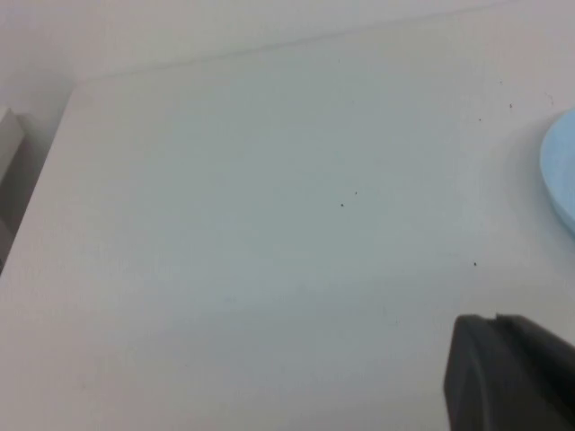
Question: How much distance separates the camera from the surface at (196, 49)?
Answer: 54.2 centimeters.

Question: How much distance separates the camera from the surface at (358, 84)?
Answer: 46.6 centimeters.

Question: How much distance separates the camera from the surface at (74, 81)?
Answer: 55.6 centimeters.

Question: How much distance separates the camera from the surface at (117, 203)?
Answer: 40.2 centimeters.

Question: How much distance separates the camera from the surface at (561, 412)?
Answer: 7.9 centimeters.

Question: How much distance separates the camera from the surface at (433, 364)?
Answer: 25.9 centimeters.

